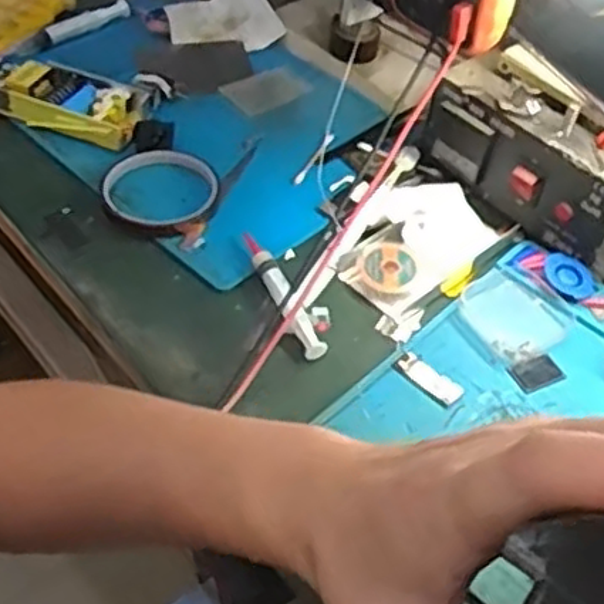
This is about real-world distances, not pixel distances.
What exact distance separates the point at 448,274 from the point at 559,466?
0.40 meters

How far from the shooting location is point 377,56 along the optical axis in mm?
758

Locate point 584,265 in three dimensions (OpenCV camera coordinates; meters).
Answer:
(0.202, -0.027, 0.603)

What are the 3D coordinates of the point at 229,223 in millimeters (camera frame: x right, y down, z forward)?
(-53, -58, 615)

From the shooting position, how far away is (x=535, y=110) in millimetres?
597

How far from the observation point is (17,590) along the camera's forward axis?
1.18 metres

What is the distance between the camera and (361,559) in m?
0.26

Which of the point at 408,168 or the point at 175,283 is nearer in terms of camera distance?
the point at 175,283

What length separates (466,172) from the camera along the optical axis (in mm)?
639

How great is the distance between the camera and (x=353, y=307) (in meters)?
0.58

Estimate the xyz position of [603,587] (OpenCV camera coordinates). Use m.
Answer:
(0.062, 0.058, 0.180)

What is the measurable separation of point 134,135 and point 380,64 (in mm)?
245

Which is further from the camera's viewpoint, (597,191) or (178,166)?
(178,166)

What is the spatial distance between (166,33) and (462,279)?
380mm

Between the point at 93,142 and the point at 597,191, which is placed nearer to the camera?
the point at 597,191

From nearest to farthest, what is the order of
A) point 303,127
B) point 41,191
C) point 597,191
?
point 597,191
point 41,191
point 303,127

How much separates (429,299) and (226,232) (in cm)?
15.3

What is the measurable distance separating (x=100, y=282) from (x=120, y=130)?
14.3 centimetres

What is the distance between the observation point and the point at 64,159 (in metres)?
0.65

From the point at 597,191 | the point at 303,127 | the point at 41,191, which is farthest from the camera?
the point at 303,127

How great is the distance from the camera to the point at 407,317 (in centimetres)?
57.0

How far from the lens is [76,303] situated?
22.55 inches

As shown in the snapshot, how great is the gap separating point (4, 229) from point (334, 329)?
245mm
